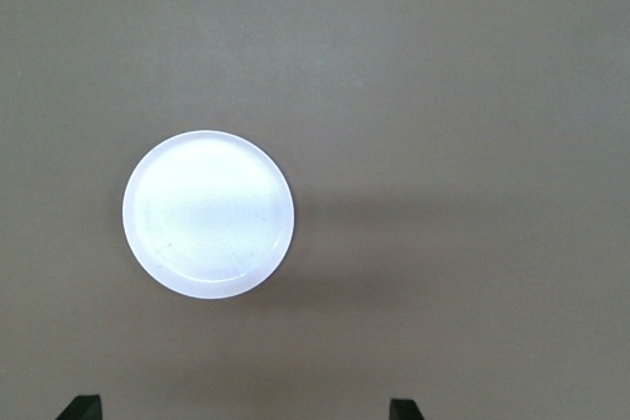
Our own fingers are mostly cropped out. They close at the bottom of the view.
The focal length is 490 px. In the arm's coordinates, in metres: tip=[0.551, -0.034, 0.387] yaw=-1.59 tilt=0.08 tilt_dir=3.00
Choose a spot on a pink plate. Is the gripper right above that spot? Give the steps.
Pink plate: pixel (208, 215)
Going straight down, the gripper lands at: (272, 219)
Offset right in the image ~ -0.070 m
Offset up in the image ~ 0.006 m
Image right, in the arm's axes = (cos(yaw), sin(yaw)) = (cos(-1.59), sin(-1.59)) = (-0.019, -1.000)
Image up, in the arm's axes = (-sin(yaw), cos(yaw)) = (1.000, -0.019)
Move = offset right * image right + offset up * image up = -0.070 * (-0.019, -1.000) + 0.006 * (1.000, -0.019) = (0.007, 0.070) m
Target = tip + move = (0.551, -0.034) + (0.007, 0.070) = (0.558, 0.036) m
Length of the move = sqrt(0.007**2 + 0.070**2) = 0.070 m
Lined up (within 0.02 m)? 0.070 >= 0.02, so no
